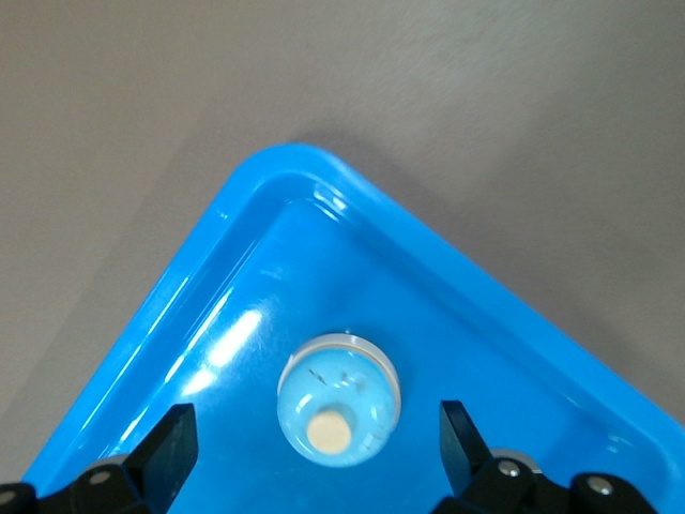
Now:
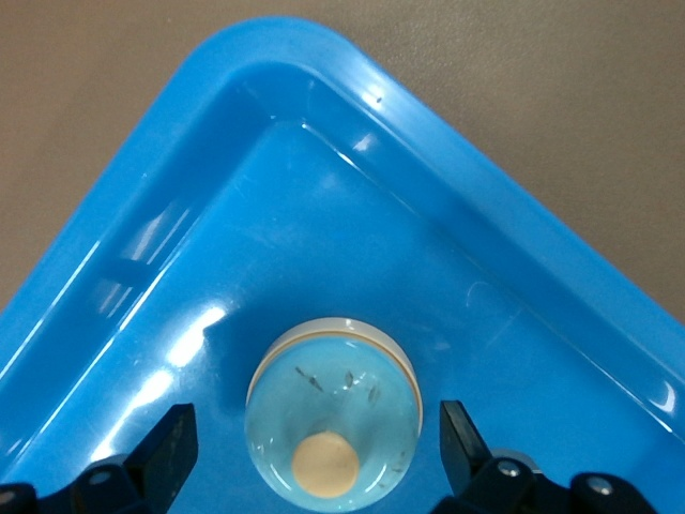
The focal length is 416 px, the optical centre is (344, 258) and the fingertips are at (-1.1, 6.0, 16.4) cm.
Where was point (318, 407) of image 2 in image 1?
[324, 396]
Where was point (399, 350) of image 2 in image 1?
[384, 355]
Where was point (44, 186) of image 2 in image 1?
[136, 245]
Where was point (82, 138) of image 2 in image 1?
[162, 212]
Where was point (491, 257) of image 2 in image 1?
[444, 293]
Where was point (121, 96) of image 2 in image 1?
[188, 183]
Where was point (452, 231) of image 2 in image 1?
[415, 274]
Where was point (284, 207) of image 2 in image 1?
[298, 257]
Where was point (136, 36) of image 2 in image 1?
[197, 143]
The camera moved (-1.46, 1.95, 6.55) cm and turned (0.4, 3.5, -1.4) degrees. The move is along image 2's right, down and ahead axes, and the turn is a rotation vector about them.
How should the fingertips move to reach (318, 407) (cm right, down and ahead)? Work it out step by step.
In image 1: (324, 396)
Lens distortion: small
Corrected for the turn = (324, 396) rotated by (-0.4, -3.5, 1.4) degrees = (295, 399)
Parallax in x = 295 - 318 = -23 px
Pixels from centre = 295 - 344 = -49 px
Depth = (focal length × move right - pixels from centre × move ahead) / parallax = (416 × (-1.46) - (-49) × 6.55) / (-23) = (-607.36 - (-320.95)) / (-23) = -286.41 / (-23) = 12.5 cm
Right of the camera = (x - centre x) × depth / focal length = (318 - 344) × 12.5 / 416 = -0.8 cm
Down from the camera = (y - centre y) × depth / focal length = (407 - 258) × 12.5 / 416 = 4.5 cm
From the fingertips = (right, down, depth) - fingertips = (-0.8, 4.5, 12.5) - (-1.1, 6.0, 16.4) = (0.3, -1.5, -3.9) cm
Between the fingers? no
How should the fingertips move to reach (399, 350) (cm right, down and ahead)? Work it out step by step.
In image 1: (384, 355)
Lens distortion: small
Corrected for the turn = (384, 355) rotated by (-0.4, -3.5, 1.4) degrees = (356, 358)
Parallax in x = 356 - 399 = -43 px
Pixels from centre = 356 - 344 = 12 px
Depth = (focal length × move right - pixels from centre × move ahead) / parallax = (416 × (-1.46) - 12 × 6.55) / (-43) = (-607.36 - 78.6) / (-43) = -685.96 / (-43) = 16.0 cm
Right of the camera = (x - centre x) × depth / focal length = (399 - 344) × 16.0 / 416 = 2.1 cm
Down from the camera = (y - centre y) × depth / focal length = (350 - 258) × 16.0 / 416 = 3.5 cm
From the fingertips = (right, down, depth) - fingertips = (2.1, 3.5, 16.0) - (-1.1, 6.0, 16.4) = (3.2, -2.5, -0.4) cm
Between the fingers? no
